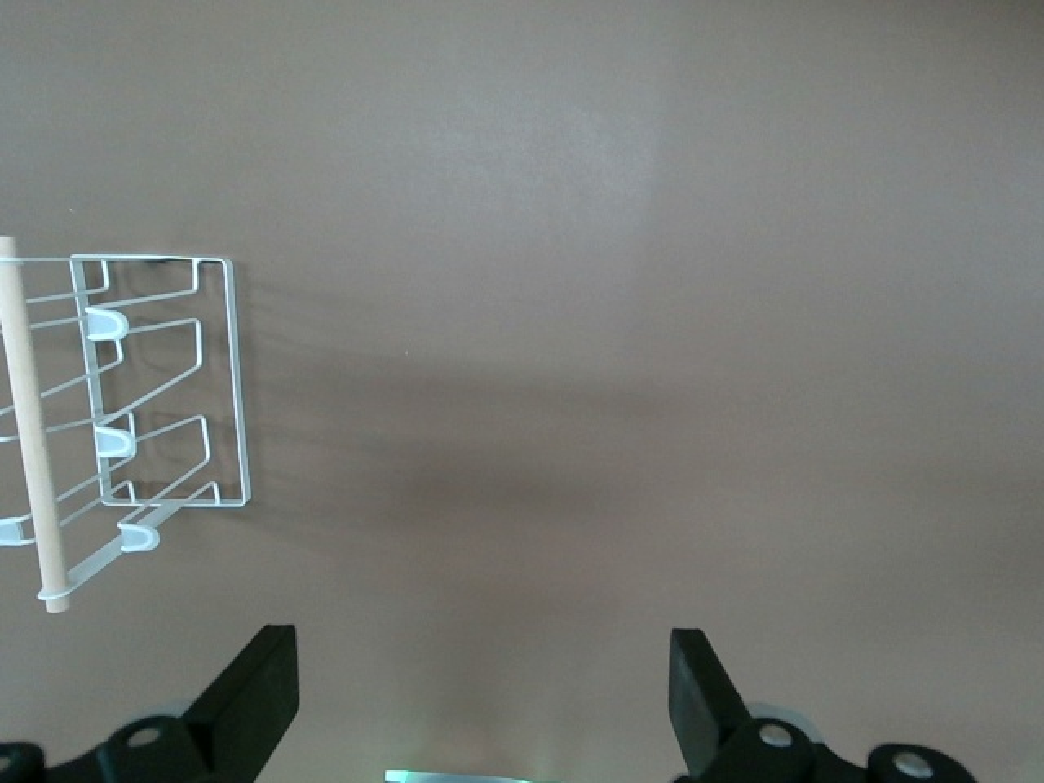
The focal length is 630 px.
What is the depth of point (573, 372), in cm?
57.1
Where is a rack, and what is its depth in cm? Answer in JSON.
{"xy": [118, 327], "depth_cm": 40.5}
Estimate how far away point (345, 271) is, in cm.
54.4
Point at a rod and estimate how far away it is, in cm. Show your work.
Location: (12, 294)
Edge pixels: (1, 237), (56, 593)
Apparent size = sqrt((56 - 1)^2 + (593 - 237)^2) = 360 px
Actual size: about 23.5 cm
Distance = focal length * actual size / apparent size = 630 * 23.5 / 360 = 41.1 cm
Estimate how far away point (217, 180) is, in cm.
52.3
